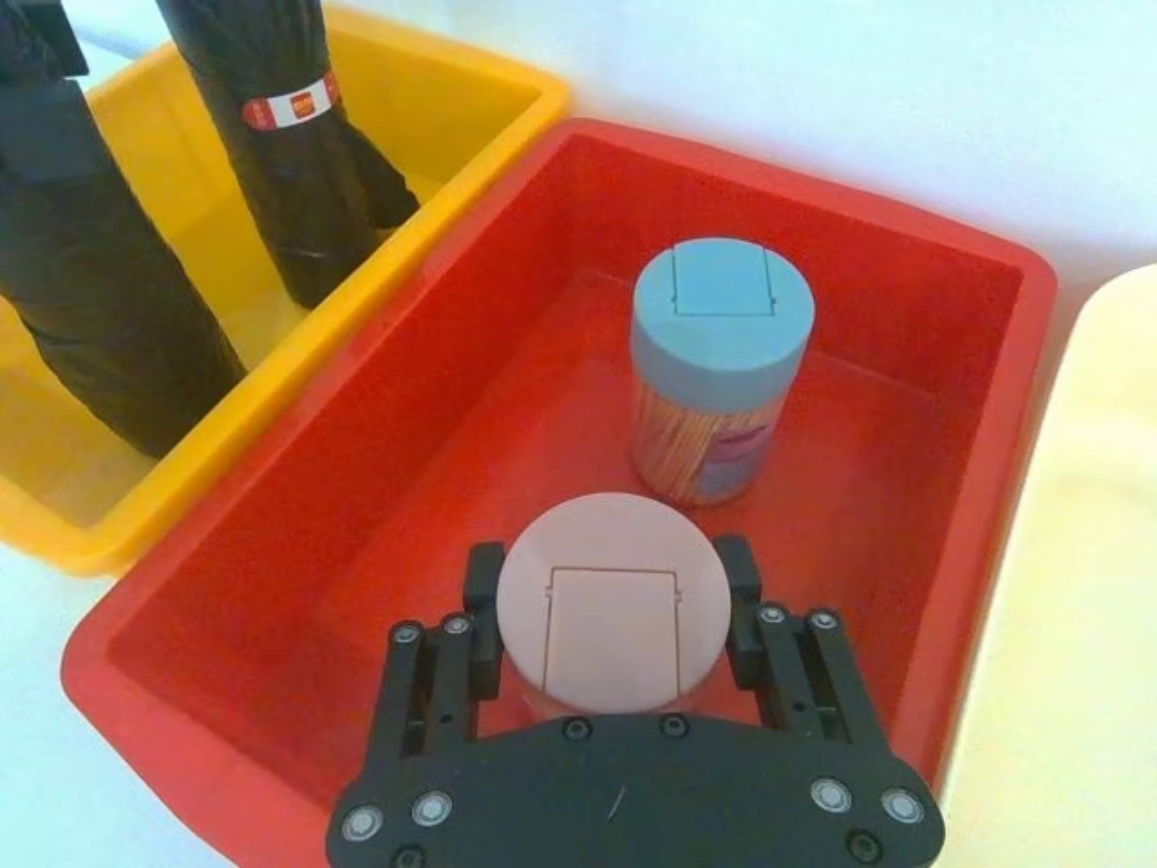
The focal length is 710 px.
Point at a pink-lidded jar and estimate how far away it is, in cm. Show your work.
Pixel: (611, 628)
Opposite edges: (496, 603), (731, 603)
Size in pixels = 731 - 496 = 235 px
Physical size ≈ 4.9 cm
Distance from the camera = focal length * physical size / size in pixels = 710 * 4.9 / 235 = 14.8 cm
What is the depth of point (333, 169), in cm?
25.5
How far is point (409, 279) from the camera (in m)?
0.22
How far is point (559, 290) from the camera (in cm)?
30.3
